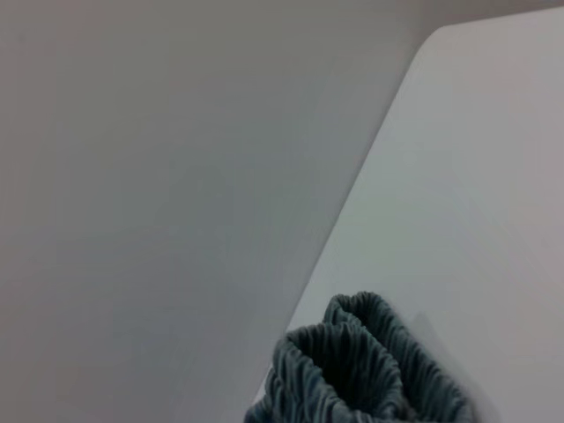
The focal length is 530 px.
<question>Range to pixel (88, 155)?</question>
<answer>40.1 centimeters.</answer>
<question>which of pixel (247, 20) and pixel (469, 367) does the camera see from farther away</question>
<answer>Pixel (247, 20).</answer>
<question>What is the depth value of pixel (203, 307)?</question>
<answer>46.7 centimeters.</answer>
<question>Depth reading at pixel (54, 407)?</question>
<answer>45.4 centimeters.</answer>
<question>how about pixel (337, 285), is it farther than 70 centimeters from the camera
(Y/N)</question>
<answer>N.</answer>
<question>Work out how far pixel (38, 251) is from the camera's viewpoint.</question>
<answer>41.2 centimeters.</answer>
